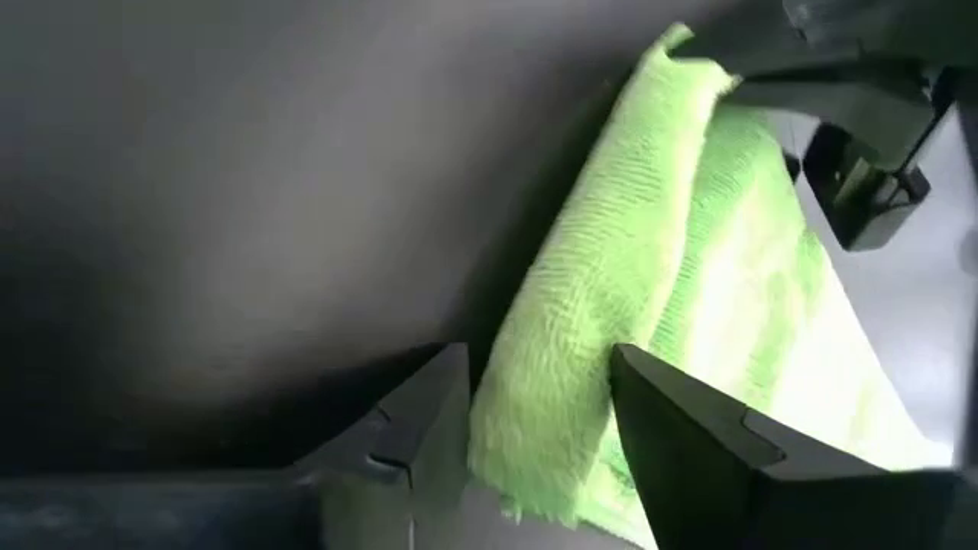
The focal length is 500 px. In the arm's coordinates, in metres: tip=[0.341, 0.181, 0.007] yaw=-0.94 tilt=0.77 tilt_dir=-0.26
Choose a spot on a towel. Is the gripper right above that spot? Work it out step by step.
Towel: pixel (627, 272)
Spot straight below the gripper: (537, 361)
Error right in the image: about 0.018 m
Error up in the image: about 0.020 m
Image right, in the arm's axes = (cos(yaw), sin(yaw)) = (cos(-0.94), sin(-0.94)) = (0.590, -0.808)
Image up, in the arm's axes = (-sin(yaw), cos(yaw)) = (0.808, 0.590)
Move = error right * image right + error up * image up = 0.018 * (0.590, -0.808) + 0.020 * (0.808, 0.590) = (0.027, -0.003) m
New position = tip + move = (0.341, 0.181) + (0.027, -0.003) = (0.368, 0.178) m
Distance to move = sqrt(0.027^2 + (-0.003)^2) = 0.027 m
Lined up (within 0.02 m)? 0.027 >= 0.02, so no
